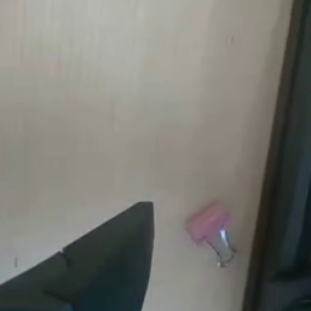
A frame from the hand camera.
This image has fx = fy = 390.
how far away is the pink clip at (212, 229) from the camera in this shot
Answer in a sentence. The pink clip at (212, 229) lies at roughly 14.7 centimeters from the camera.
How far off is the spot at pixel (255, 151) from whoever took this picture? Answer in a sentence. In this image, the depth of the spot at pixel (255, 151) is roughly 14.5 centimeters.
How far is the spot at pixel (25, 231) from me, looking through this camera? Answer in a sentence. The distance between the lens and the spot at pixel (25, 231) is 13.2 centimeters.
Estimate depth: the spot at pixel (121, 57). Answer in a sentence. Seen from the camera, the spot at pixel (121, 57) lies at a depth of 12.9 centimeters.
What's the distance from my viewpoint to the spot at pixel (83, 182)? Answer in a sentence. The camera is separated from the spot at pixel (83, 182) by 13.4 centimeters.
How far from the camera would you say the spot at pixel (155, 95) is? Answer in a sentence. From the lens, the spot at pixel (155, 95) is about 13.4 centimeters away.
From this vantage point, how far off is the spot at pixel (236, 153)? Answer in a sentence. From where the picture was taken, the spot at pixel (236, 153) is about 14.4 centimeters away.
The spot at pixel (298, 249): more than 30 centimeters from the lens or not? no
